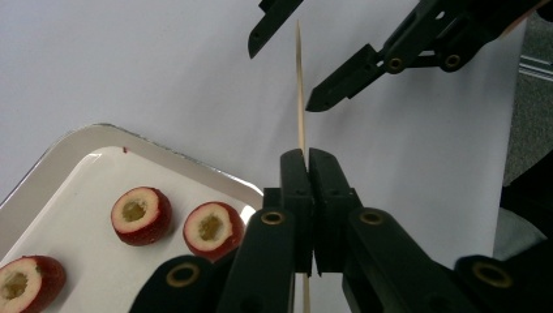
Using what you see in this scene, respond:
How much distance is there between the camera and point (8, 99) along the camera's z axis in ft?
0.687

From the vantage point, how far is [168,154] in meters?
0.169

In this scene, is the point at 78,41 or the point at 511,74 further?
the point at 78,41

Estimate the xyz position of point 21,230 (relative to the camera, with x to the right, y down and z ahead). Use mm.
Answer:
(-150, 43, 165)

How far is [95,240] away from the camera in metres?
0.163

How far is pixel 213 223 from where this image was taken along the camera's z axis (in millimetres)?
151

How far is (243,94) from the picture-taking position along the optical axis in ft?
0.672

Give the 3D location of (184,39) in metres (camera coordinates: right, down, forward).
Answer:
(-0.075, -0.095, 0.229)

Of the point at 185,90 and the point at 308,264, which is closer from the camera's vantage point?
the point at 308,264

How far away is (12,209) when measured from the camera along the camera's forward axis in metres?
0.160

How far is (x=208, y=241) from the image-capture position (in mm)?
143

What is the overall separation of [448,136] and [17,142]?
0.292 meters

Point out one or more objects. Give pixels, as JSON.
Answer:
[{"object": "thin wooden skewer", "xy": [300, 98]}]

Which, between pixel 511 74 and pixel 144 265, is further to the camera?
pixel 511 74

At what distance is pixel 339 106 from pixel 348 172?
0.162 feet

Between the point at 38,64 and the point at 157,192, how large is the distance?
0.167 meters

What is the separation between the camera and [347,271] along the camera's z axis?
0.249ft

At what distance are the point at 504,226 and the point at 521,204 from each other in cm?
5.4
